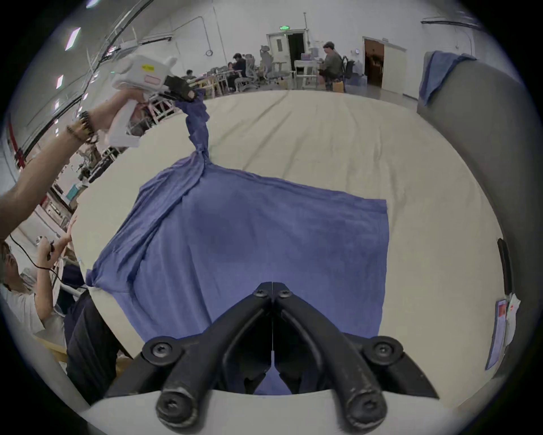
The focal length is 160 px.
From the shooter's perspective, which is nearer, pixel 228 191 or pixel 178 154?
pixel 228 191

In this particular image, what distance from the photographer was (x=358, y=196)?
0.266 m

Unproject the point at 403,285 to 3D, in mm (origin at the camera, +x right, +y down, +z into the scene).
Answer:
(187, 97, 165)

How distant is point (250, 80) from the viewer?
341.0 centimetres

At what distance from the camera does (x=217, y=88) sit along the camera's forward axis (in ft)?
12.391

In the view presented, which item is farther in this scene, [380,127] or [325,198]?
[380,127]

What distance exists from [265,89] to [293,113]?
13.687 feet

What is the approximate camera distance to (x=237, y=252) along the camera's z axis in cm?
23.1

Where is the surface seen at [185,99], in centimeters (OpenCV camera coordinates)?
(-21.8, -29.8, 29.8)

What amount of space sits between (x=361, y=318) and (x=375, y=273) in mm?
65

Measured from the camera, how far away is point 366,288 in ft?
0.582

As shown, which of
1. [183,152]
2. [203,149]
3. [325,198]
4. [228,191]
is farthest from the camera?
[183,152]

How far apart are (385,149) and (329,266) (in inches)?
15.16

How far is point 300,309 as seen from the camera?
80mm

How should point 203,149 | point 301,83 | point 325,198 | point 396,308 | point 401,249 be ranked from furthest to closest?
1. point 301,83
2. point 203,149
3. point 325,198
4. point 401,249
5. point 396,308

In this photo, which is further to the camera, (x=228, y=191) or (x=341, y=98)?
(x=341, y=98)

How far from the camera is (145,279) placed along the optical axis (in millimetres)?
213

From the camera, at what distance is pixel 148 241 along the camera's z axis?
25.6 cm

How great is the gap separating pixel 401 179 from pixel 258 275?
1.182 ft

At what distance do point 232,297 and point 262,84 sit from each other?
17.489 ft

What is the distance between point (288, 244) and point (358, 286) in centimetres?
11.5

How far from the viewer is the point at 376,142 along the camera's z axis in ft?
1.227

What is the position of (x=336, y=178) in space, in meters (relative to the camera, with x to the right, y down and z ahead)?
(0.129, -0.079, 0.300)
